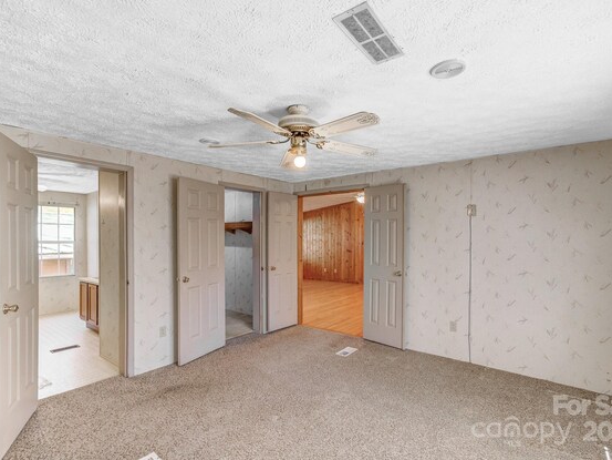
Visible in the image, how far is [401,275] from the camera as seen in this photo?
416cm

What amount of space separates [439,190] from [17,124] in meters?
4.10

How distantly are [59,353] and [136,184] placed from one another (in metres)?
2.42

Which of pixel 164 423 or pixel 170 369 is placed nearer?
pixel 164 423

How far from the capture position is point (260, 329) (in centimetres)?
485

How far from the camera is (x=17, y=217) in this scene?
246 cm

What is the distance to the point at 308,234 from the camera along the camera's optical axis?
1106cm

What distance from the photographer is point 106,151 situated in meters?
3.28

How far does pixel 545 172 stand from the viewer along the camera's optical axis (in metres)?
3.25

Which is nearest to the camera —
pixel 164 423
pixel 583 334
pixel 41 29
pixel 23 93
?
pixel 41 29

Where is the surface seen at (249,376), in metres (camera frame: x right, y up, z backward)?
(-0.57, -1.48, -3.36)

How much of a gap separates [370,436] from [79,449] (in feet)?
6.51

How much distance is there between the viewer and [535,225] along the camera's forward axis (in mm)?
3304

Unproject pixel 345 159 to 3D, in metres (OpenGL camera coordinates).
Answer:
(0.44, 0.78, -3.65)

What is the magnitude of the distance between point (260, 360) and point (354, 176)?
105 inches

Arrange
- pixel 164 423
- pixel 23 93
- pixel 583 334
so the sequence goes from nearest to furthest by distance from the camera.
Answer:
pixel 23 93
pixel 164 423
pixel 583 334

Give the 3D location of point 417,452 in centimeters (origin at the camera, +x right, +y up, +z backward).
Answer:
(74, -148, -219)

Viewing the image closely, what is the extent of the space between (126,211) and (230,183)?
1369mm

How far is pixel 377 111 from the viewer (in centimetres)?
227

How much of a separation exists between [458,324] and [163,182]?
3.70 meters

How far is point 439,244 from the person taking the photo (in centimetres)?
394
